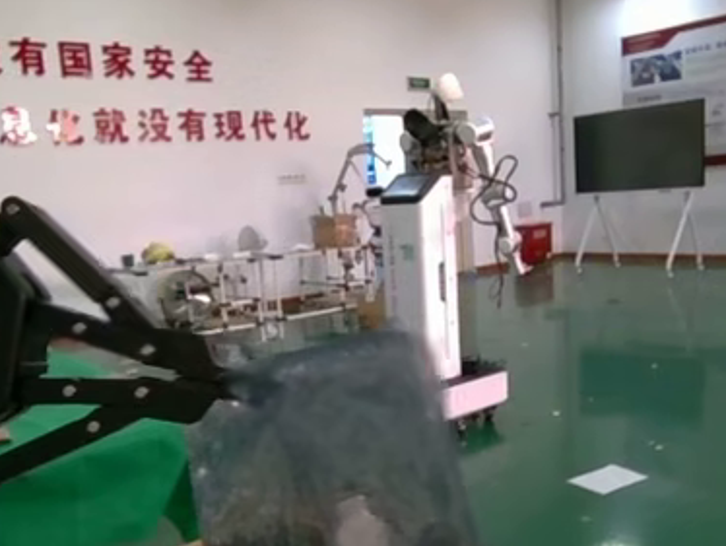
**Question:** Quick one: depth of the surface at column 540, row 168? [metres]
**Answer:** 7.99

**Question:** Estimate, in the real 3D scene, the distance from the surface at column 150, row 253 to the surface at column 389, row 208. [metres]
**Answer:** 2.79

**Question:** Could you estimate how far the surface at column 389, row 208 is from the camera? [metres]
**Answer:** 3.42

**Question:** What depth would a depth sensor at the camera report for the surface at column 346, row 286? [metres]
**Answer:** 5.83

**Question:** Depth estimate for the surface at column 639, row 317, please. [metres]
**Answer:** 5.39

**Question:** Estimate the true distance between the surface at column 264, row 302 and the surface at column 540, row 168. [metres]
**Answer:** 3.65

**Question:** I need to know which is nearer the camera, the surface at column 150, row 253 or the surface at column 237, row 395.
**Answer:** surface at column 237, row 395

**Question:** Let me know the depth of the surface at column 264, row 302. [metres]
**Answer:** 5.75

